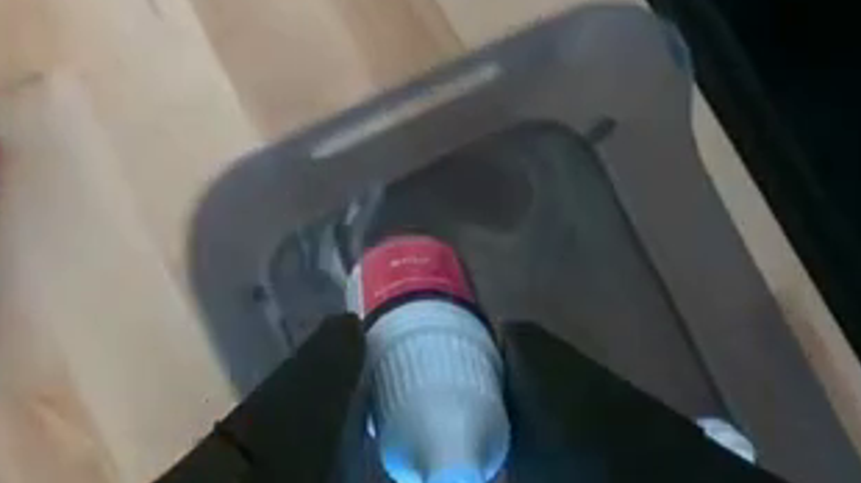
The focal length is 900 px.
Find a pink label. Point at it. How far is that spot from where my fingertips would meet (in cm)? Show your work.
Where the fingertips would meet: at (433, 357), depth ≈ 11.0 cm
Pink label: at (412, 265), depth ≈ 11.5 cm
Ahead = object depth − fingertip depth = 11.5 − 11.0 = 0.5 cm
Right of the fingertips ≈ -0.2 cm
Down from the fingertips ≈ -1.1 cm
Straight-line distance = √(ahead² + right² + down²) = √(0.5² + (-0.2)² + (-1.1)²) = 1.2 cm
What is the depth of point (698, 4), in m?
0.31
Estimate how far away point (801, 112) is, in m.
0.31
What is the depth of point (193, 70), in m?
0.31
